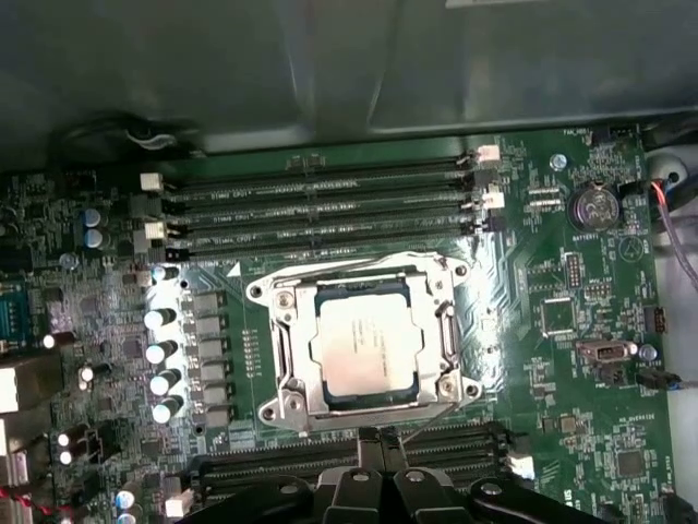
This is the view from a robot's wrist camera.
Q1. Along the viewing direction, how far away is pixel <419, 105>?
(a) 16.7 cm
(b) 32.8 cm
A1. (a)

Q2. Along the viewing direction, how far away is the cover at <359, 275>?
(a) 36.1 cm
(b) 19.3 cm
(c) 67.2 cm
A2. (b)

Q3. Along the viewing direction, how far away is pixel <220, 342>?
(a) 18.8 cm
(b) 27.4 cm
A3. (a)

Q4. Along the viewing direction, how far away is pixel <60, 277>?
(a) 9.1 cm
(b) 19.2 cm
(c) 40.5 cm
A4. (b)

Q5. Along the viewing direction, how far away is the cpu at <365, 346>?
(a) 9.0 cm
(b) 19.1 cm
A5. (b)

